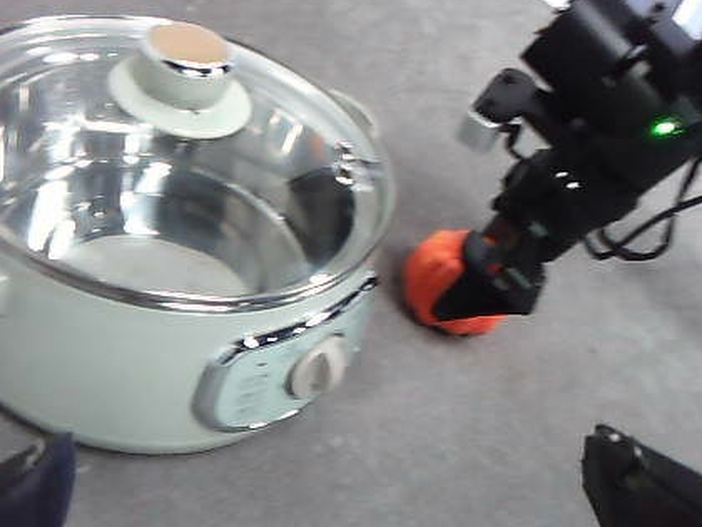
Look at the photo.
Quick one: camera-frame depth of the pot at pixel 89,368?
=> 14.0 in.
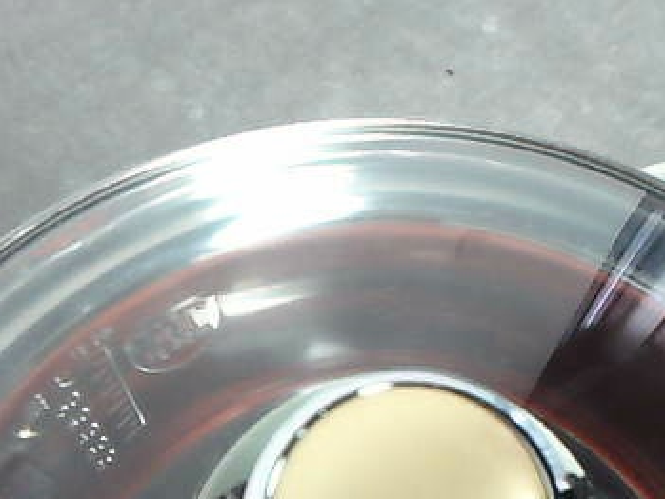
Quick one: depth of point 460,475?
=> 4.3 in.
